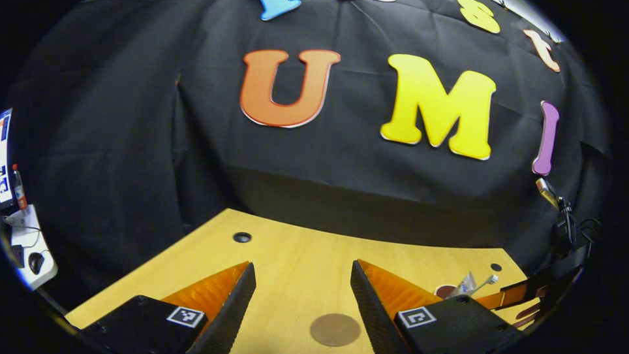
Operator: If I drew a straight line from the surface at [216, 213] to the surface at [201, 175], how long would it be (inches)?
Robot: approx. 7.1in
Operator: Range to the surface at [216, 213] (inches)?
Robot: approx. 29.4in
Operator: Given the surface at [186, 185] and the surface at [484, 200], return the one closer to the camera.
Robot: the surface at [484, 200]
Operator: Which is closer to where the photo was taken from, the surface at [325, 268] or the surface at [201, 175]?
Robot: the surface at [325, 268]
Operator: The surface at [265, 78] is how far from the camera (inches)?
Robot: approx. 22.6in
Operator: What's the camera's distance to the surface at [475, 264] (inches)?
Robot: approx. 18.9in
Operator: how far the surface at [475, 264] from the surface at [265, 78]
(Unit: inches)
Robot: approx. 38.0in
